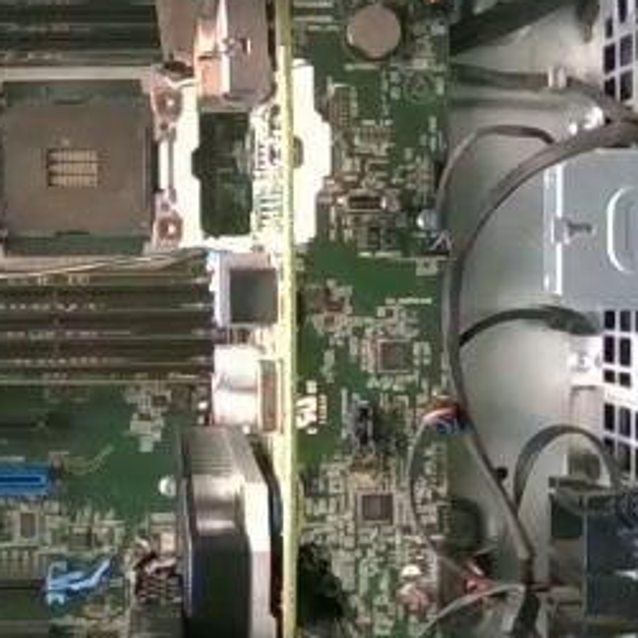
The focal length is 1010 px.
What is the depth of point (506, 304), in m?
0.397
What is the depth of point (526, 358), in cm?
39.9
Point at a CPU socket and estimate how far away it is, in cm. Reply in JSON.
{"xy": [70, 162], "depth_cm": 37.7}
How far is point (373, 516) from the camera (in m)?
0.386
